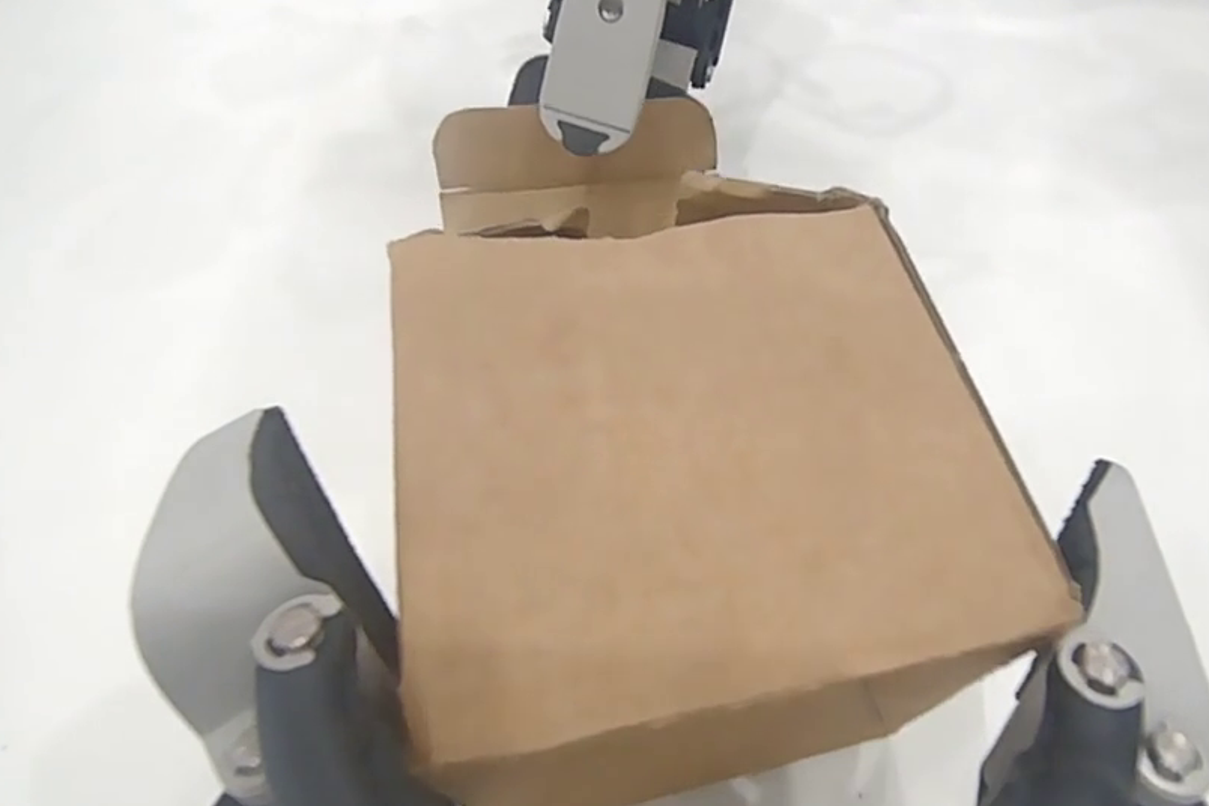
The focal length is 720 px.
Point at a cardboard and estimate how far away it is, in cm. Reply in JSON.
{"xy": [713, 509], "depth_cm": 9.3}
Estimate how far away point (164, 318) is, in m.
0.20
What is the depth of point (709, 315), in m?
0.11
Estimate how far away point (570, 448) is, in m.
0.10
